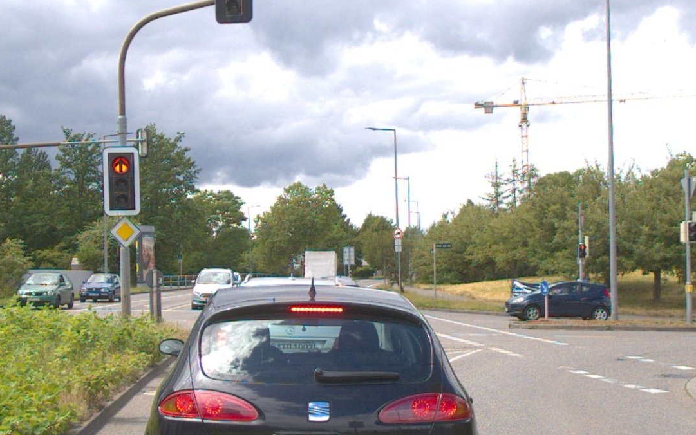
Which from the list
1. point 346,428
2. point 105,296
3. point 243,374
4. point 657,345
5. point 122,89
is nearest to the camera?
point 346,428

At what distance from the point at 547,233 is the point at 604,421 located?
4501 cm

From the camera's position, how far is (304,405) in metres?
4.70

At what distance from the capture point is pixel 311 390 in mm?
4682

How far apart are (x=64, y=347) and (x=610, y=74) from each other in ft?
72.9

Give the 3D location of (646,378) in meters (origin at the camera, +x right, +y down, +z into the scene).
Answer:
(4.58, 2.37, 16.21)

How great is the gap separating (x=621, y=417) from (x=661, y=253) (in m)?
35.3

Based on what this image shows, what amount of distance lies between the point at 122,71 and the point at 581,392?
957cm

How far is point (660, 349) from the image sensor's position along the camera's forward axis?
22.0 meters

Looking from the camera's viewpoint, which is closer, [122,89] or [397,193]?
[122,89]

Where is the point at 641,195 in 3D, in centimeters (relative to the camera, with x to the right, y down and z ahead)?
(1377, -94, 5009)

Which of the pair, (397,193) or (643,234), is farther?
(397,193)

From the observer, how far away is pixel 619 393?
14.2 m

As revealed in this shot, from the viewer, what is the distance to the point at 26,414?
7.52 metres

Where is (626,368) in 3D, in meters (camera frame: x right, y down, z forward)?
(4.70, 2.44, 17.87)

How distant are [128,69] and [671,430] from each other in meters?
11.8

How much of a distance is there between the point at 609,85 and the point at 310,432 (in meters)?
28.9

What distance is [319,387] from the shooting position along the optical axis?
4717 mm

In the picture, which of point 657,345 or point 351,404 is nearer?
point 351,404

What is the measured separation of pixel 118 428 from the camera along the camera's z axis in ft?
33.3

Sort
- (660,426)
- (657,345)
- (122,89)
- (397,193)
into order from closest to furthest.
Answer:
(660,426), (122,89), (657,345), (397,193)

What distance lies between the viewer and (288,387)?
4.77 m

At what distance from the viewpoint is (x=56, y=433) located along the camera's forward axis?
7763 mm
